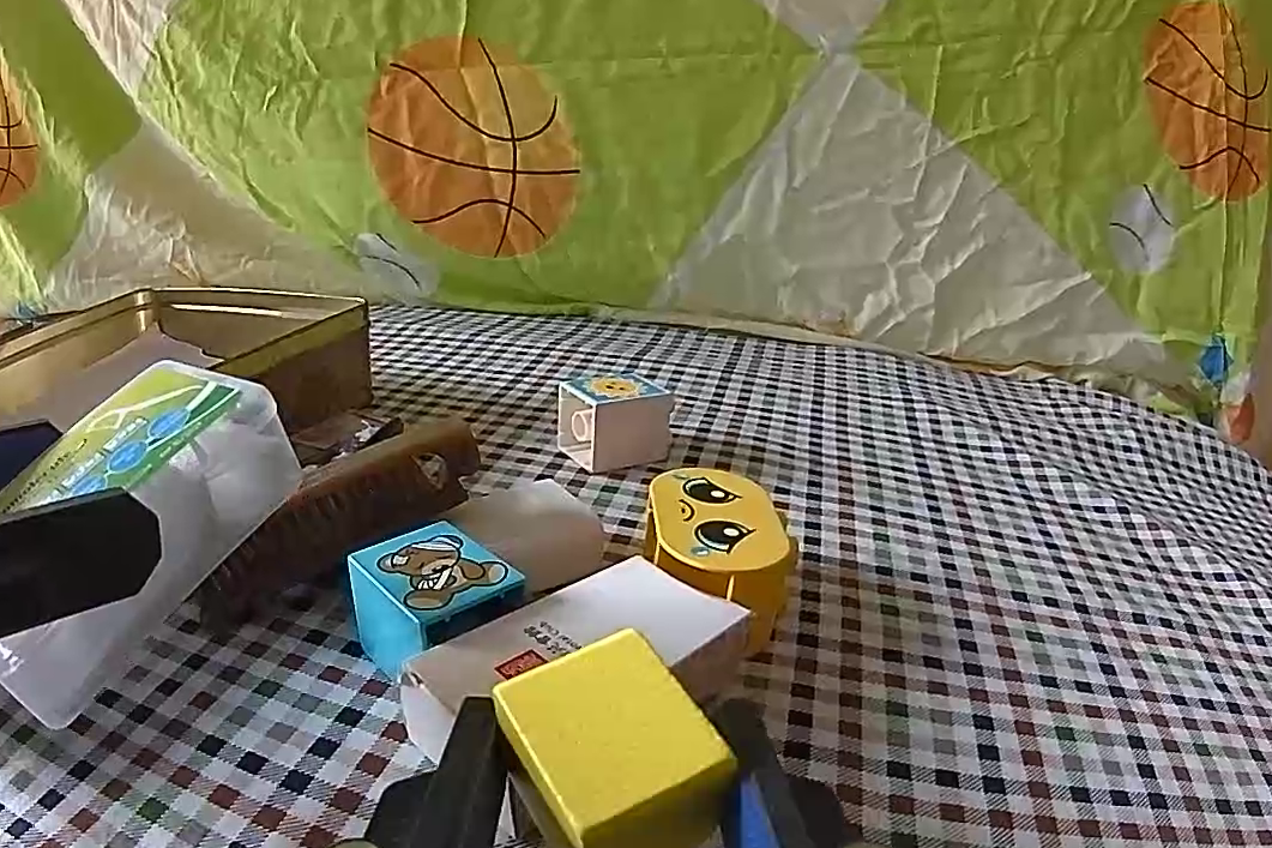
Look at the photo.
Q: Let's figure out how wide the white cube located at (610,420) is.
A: I'd say 5 centimeters.
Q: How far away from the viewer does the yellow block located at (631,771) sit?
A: It's 9 centimeters away.
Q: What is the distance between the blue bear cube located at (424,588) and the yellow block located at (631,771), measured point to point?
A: I get 9 centimeters.
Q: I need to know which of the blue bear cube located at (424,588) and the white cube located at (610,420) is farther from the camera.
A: That's the white cube.
